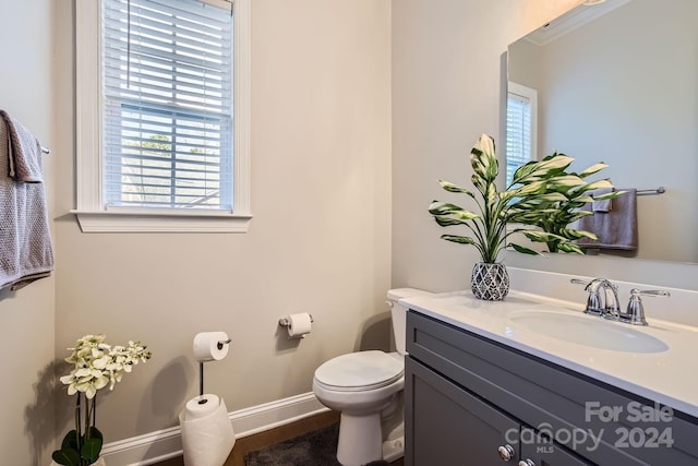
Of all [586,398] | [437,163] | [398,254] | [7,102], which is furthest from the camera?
[398,254]

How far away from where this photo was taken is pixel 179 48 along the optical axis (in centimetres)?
159

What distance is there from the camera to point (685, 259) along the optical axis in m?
0.93

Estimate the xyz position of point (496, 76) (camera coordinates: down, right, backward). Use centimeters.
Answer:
(-75, 71, -146)

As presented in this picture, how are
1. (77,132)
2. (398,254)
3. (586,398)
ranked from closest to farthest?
(586,398), (77,132), (398,254)

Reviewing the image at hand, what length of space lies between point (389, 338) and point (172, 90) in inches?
79.9

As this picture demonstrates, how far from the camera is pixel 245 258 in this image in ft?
5.61

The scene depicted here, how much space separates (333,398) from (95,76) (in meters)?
1.81

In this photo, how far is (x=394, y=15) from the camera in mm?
2113

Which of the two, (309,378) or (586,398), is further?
(309,378)

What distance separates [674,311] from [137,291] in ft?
6.86

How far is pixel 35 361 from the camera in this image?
116 centimetres

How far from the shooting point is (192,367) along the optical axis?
159 cm

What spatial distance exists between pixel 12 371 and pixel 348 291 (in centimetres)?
151

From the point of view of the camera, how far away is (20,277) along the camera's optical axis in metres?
0.89

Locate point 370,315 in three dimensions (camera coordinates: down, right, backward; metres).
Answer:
(0.58, 0.15, -2.12)

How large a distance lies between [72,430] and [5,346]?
26.3 inches

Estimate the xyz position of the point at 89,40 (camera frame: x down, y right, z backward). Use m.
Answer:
(-0.86, -1.16, -1.36)

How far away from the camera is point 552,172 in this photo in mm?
1065

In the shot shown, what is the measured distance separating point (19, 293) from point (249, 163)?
1.05m

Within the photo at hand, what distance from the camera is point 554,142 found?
4.11 ft

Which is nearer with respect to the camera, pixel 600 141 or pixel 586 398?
pixel 586 398

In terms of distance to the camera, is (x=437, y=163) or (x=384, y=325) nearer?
(x=437, y=163)
